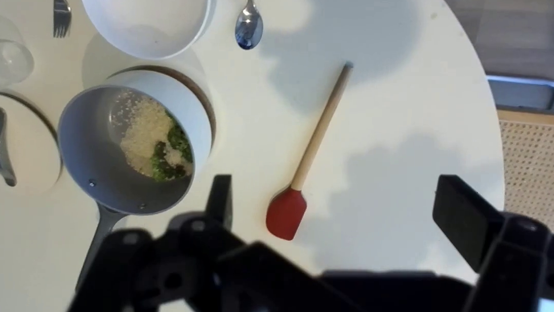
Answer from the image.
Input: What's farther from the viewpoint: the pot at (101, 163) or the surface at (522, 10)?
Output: surface at (522, 10)
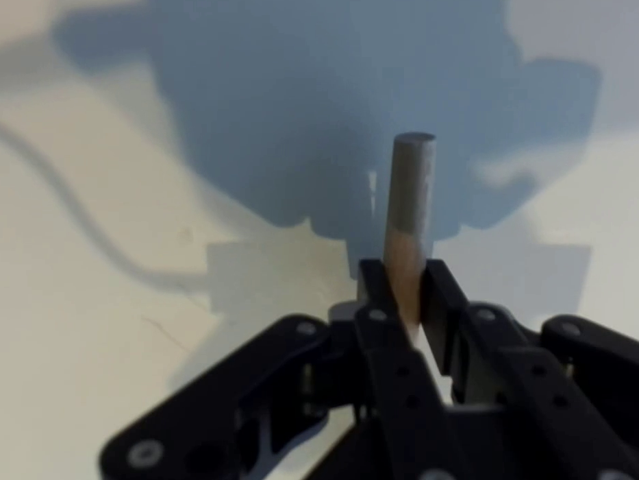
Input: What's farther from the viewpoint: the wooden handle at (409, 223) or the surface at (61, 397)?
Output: surface at (61, 397)
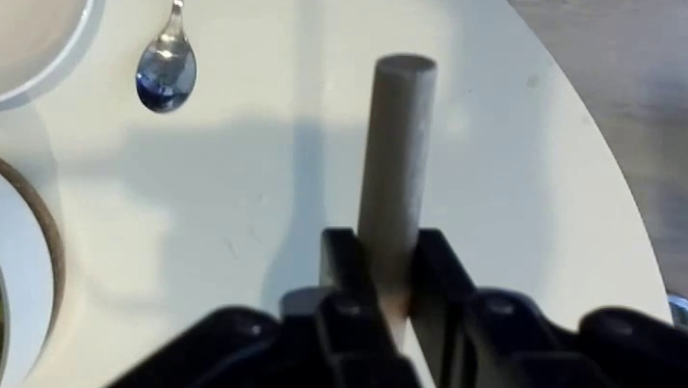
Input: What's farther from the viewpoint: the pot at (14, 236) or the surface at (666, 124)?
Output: surface at (666, 124)
